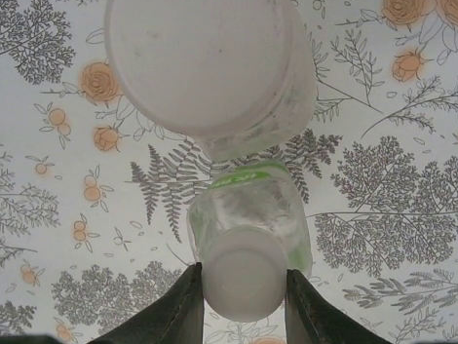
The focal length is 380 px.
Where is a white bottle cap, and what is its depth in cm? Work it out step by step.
Location: (243, 291)
Endpoints: (240, 320), (248, 225)
Size in pixels = √((248 − 240)² + (320 − 225)²) = 95 px
True size ≈ 3.7 cm
Distance = focal length × true size / size in pixels = 380 × 3.7 / 95 = 14.8 cm
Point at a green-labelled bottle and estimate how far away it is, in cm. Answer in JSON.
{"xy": [250, 216], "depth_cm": 17.9}
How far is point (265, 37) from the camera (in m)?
0.076
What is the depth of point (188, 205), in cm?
29.7
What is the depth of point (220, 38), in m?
0.076
